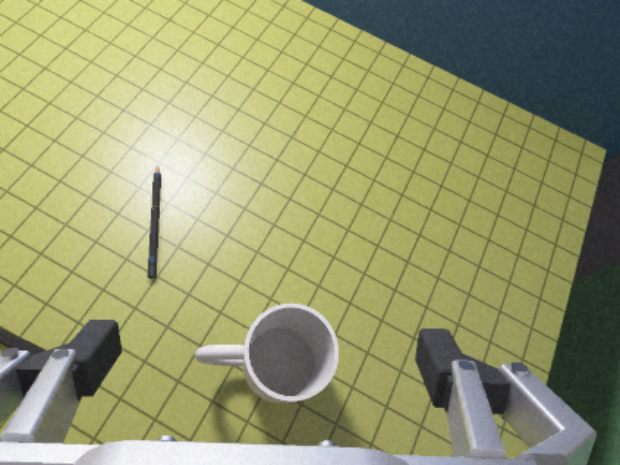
Tell me the distance from the camera to the point at x=392, y=418.
374 mm
Tell me the distance from the camera to the mug @ x=282, y=354.
375 mm
Tell me the distance from the camera to the pencil @ x=154, y=223.
398 mm
Tell me the distance from the camera to the point at x=553, y=247.
467 mm
Tell me the distance from the camera to the point at x=531, y=87.
509 mm
Tell me the distance from the camera to the point at x=513, y=107.
535 mm
